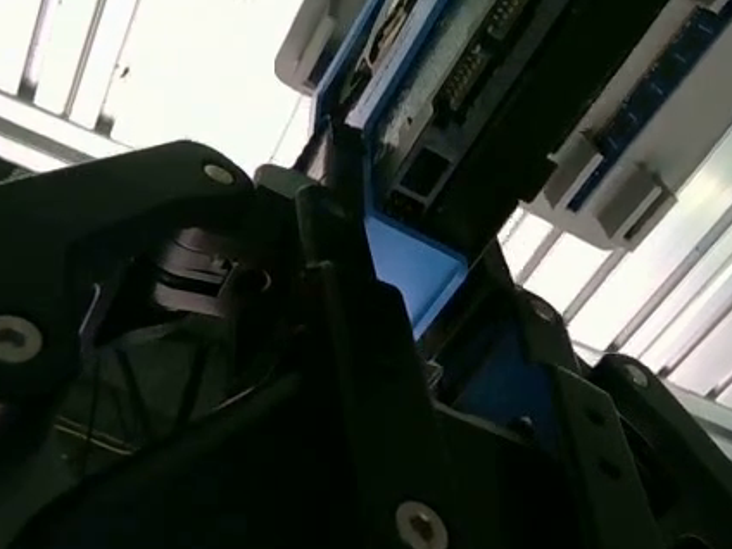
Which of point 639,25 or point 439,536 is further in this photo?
point 639,25

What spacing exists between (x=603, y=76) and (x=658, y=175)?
0.27 m

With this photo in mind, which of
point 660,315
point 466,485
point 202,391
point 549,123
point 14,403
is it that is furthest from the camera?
point 202,391

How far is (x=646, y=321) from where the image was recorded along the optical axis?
41.0 cm

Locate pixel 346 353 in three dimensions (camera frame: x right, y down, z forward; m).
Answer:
(-0.002, 0.009, 0.081)

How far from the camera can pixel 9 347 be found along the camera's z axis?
65 millimetres

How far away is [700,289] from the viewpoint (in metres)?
0.40

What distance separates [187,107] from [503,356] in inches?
10.46

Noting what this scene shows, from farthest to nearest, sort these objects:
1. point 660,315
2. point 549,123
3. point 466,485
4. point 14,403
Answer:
point 660,315 > point 549,123 > point 466,485 > point 14,403

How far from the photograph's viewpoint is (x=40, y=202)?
0.08m

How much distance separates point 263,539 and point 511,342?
0.200 feet

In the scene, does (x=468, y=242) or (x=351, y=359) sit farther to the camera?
(x=468, y=242)

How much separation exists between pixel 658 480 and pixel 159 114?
29.8cm

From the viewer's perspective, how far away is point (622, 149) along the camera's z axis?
1.034 ft

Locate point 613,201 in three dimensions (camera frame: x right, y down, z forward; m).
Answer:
(0.128, -0.038, 0.354)

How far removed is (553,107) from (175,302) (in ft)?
0.21

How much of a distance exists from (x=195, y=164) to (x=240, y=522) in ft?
0.19

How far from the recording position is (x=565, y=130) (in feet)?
0.35

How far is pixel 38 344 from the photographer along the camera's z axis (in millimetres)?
66

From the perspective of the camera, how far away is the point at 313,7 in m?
0.31

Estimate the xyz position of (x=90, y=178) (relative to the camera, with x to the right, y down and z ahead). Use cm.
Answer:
(-3.7, -1.3, 9.1)

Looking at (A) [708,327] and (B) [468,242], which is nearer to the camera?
(B) [468,242]

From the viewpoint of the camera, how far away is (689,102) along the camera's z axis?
1.078 ft
